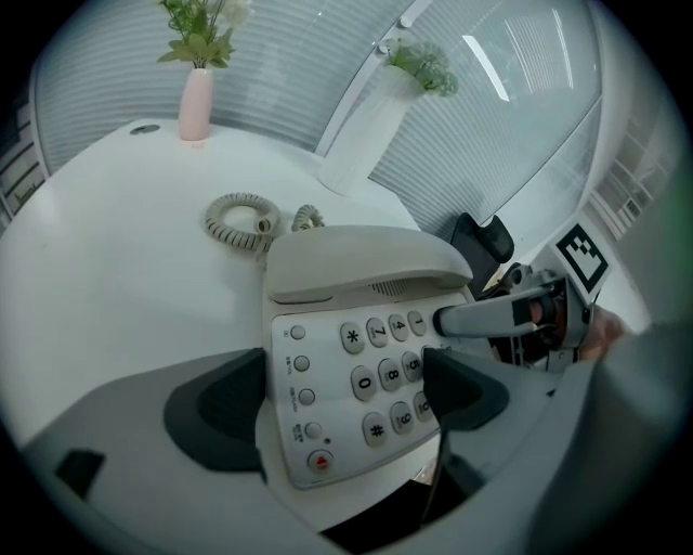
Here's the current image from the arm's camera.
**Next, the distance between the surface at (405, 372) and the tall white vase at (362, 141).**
approx. 29.7 cm

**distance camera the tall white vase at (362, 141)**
approx. 21.1 cm

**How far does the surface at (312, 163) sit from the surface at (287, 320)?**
approx. 36.1 cm

